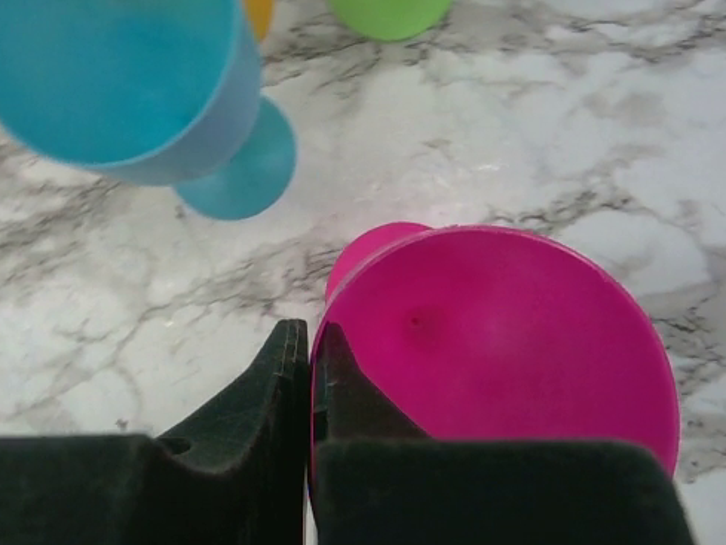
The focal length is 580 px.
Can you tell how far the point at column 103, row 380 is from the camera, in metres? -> 0.320 metres
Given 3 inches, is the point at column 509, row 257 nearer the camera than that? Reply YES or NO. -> NO
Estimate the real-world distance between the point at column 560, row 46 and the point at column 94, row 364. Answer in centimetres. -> 31.7 centimetres
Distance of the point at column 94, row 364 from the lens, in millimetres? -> 320 millimetres
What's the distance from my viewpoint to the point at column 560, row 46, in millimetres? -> 327 millimetres
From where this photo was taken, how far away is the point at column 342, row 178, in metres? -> 0.324 metres
